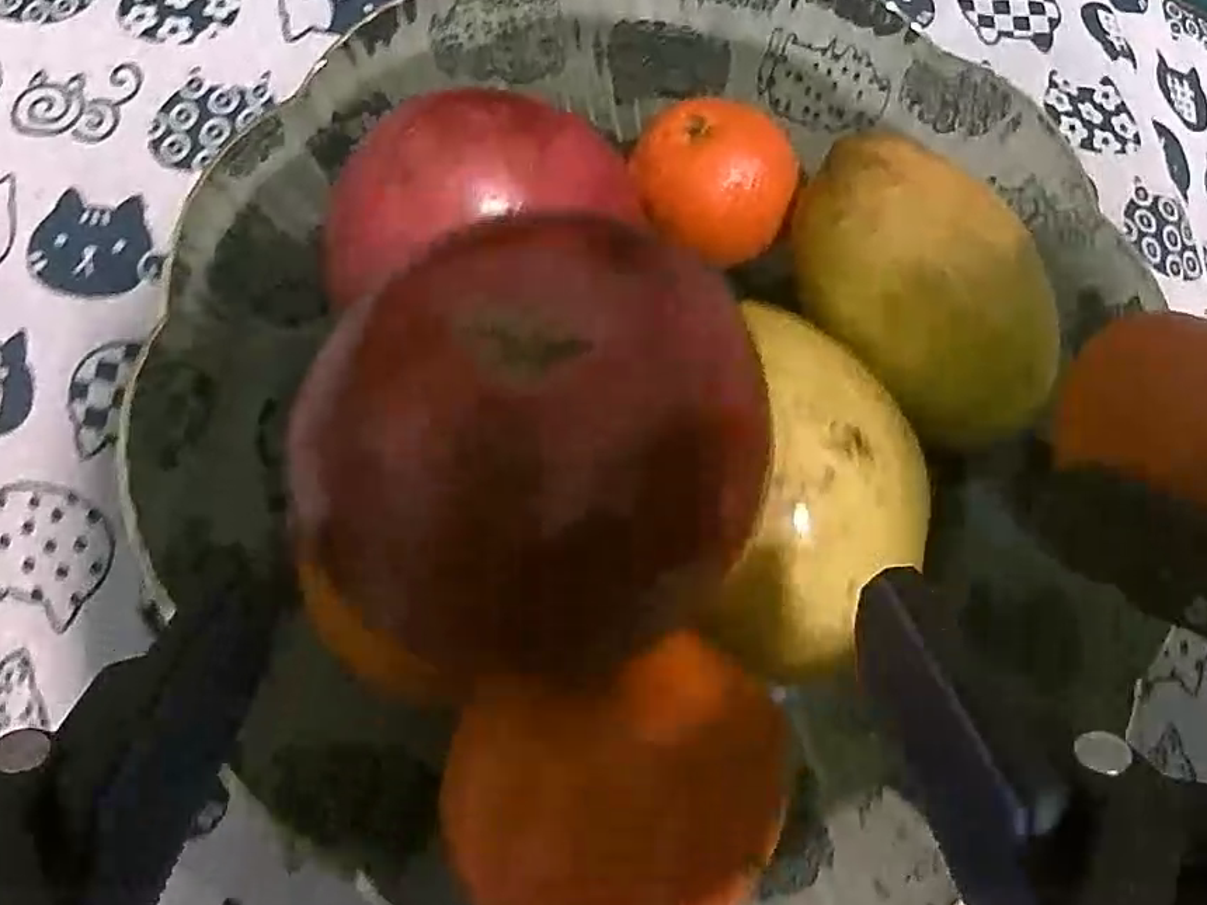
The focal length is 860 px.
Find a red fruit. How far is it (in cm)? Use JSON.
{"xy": [442, 163], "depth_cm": 15.8}
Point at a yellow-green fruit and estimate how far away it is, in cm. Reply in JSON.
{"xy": [848, 486], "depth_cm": 14.9}
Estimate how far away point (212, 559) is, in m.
0.166
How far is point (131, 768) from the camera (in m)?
0.068
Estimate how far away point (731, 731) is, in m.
0.129
